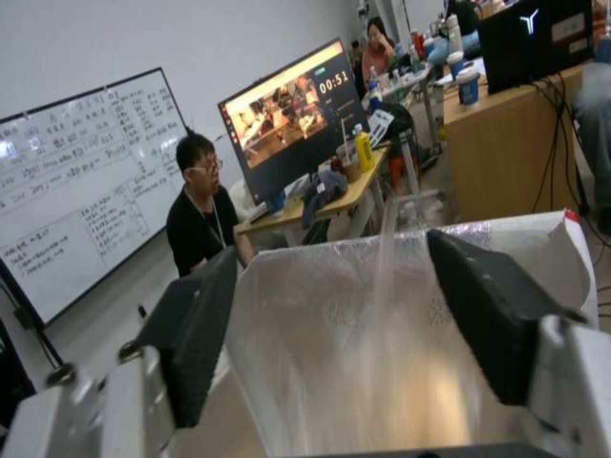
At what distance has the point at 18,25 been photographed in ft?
6.39

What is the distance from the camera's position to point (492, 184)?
4.621 ft

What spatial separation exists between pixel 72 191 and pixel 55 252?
1.046 feet

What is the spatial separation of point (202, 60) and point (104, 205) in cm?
148.0

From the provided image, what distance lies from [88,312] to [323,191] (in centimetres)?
189.2

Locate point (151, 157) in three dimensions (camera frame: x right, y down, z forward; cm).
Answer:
(-122.9, -45.6, 245.9)

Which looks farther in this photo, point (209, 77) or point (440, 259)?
point (209, 77)

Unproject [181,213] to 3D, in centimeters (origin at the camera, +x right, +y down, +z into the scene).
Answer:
(-66.7, -8.1, 166.3)

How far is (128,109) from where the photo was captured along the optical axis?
92.92 inches

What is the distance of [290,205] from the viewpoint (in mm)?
1484

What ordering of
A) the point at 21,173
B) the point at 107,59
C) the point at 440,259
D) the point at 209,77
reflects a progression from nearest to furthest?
the point at 440,259 < the point at 21,173 < the point at 107,59 < the point at 209,77

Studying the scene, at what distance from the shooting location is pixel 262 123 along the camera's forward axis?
1.30 metres

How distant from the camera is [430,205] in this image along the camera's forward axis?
99.23 inches

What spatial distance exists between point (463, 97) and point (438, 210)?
110.5 centimetres

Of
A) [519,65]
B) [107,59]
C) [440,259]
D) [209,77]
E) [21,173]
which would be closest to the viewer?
[440,259]

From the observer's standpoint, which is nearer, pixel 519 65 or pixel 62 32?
pixel 519 65

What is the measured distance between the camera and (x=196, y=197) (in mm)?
1662

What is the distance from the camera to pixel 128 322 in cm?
235.9

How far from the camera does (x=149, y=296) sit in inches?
98.27

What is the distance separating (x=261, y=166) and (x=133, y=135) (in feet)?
5.23

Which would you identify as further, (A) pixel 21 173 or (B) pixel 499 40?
(A) pixel 21 173

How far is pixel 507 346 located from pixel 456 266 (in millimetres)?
29

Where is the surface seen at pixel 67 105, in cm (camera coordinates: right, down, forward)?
(-159.0, -64.1, 204.1)
